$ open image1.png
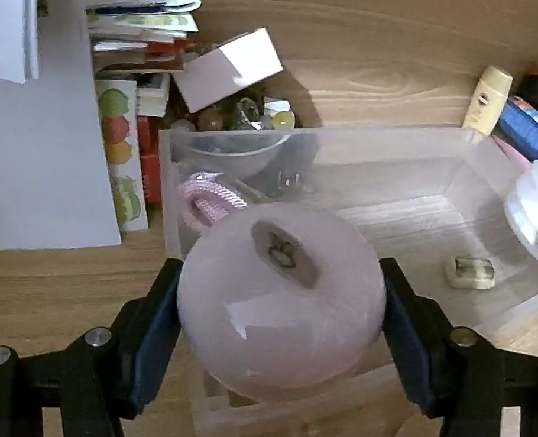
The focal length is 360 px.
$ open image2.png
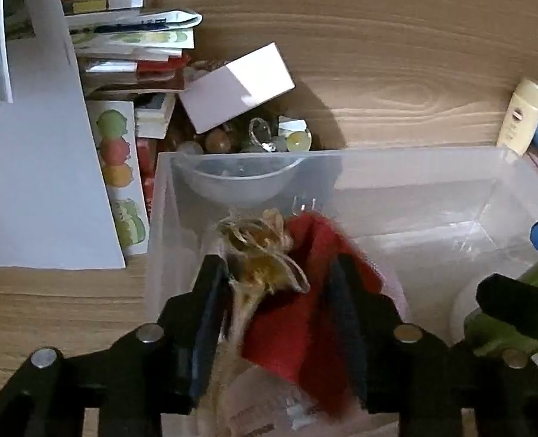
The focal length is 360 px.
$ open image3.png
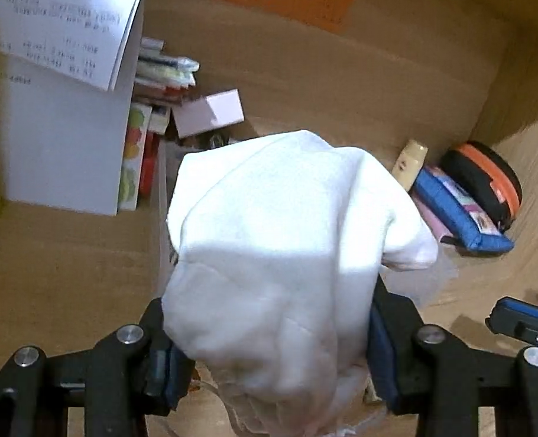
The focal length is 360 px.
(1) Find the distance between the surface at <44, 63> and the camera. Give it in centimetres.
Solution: about 20.6 cm
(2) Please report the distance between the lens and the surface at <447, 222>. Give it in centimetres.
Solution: about 46.9 cm
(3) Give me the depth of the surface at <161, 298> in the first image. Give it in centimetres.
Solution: about 9.5 cm
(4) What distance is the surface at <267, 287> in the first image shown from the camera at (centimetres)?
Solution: about 8.8 cm
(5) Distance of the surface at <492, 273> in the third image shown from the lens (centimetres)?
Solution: about 45.5 cm
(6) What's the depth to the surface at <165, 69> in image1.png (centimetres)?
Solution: about 18.5 cm
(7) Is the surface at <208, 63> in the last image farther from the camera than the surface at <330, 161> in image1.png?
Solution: yes
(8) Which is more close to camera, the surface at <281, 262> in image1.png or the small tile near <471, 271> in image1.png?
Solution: the surface at <281, 262> in image1.png
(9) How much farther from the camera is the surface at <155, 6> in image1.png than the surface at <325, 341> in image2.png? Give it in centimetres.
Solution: 7.6 cm
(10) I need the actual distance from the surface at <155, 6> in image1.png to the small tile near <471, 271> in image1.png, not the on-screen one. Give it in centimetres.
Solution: about 27.8 cm
